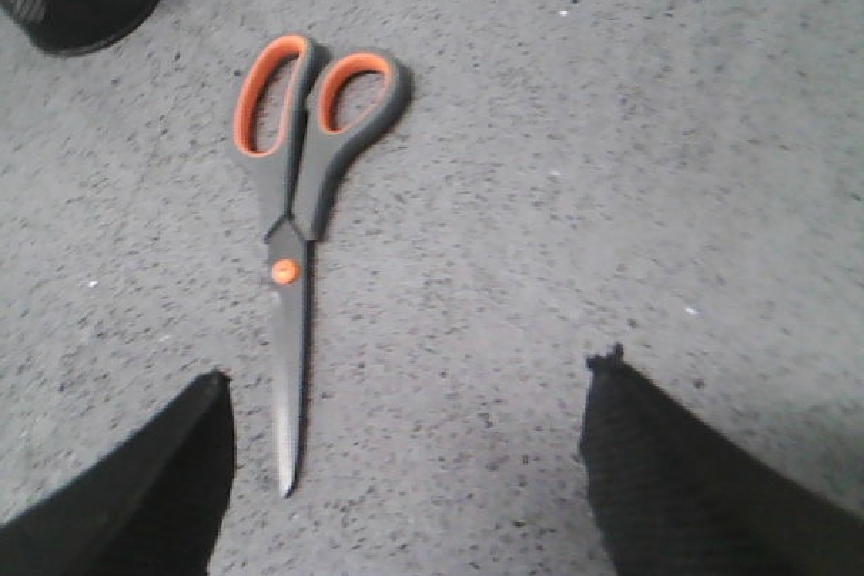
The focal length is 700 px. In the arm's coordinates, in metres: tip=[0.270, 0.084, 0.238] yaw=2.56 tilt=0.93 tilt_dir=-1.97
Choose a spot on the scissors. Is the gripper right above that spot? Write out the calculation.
Scissors: pixel (298, 171)
Where the gripper would land: (510, 522)
Error right in the image ≈ -0.073 m
Error up in the image ≈ 0.138 m
Image right, in the arm's axes = (cos(yaw), sin(yaw)) = (cos(2.56), sin(2.56)) = (-0.836, 0.549)
Image up, in the arm's axes = (-sin(yaw), cos(yaw)) = (-0.549, -0.836)
Move = error right × image right + error up × image up = -0.073 × (-0.836, 0.549) + 0.138 × (-0.549, -0.836) = (-0.015, -0.155) m
Target = tip + move = (0.270, 0.084) + (-0.015, -0.155) = (0.255, -0.071) m
Distance to move = √((-0.015)² + (-0.155)²) = 0.156 m
Lined up (within 0.02 m)? 0.156 ≥ 0.02, so no
